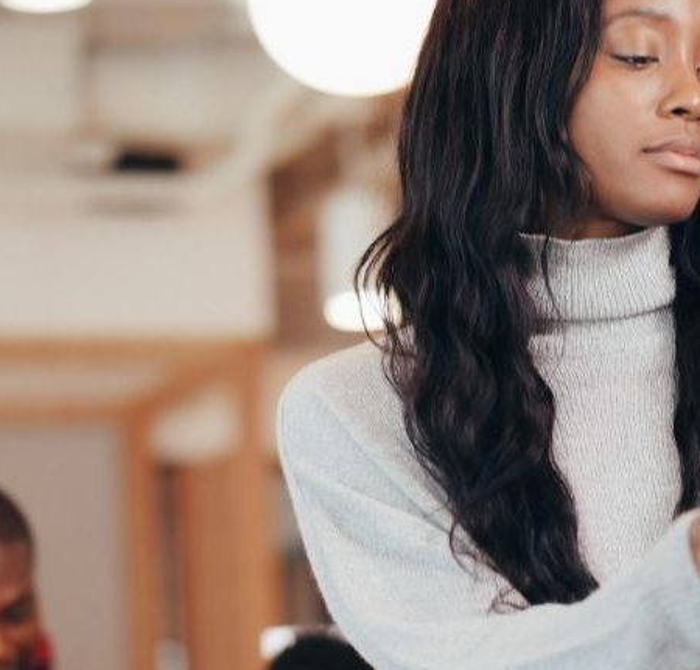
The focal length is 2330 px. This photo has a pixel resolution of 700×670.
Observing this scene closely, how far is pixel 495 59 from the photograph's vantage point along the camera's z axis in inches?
54.4

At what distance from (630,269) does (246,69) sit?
5.03 metres

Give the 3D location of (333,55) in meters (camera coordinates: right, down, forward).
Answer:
(-0.02, -0.28, 2.37)

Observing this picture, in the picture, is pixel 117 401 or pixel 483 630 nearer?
pixel 483 630

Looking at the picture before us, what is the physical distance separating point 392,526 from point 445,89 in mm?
296

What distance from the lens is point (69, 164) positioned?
639cm

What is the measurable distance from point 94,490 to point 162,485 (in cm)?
54

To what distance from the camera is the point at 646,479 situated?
131 centimetres

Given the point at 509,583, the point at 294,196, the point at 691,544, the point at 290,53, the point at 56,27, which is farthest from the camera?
the point at 294,196

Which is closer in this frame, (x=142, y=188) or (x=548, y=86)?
(x=548, y=86)

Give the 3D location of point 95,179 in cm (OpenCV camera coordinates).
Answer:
(-70, -43, 643)

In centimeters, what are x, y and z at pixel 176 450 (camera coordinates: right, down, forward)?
(-64, 42, 855)

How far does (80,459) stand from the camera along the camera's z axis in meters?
8.51

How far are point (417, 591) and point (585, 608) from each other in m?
0.17

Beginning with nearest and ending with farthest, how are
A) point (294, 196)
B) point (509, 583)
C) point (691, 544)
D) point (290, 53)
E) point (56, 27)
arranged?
point (691, 544), point (509, 583), point (290, 53), point (56, 27), point (294, 196)

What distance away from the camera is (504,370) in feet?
4.38

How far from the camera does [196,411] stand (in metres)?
8.10

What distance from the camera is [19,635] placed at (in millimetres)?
2857

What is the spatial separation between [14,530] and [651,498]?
1730mm

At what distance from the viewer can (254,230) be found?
683 centimetres

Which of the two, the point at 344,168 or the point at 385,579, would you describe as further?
the point at 344,168

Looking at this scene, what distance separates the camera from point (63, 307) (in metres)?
6.65

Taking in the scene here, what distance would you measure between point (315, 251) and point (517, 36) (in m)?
6.66
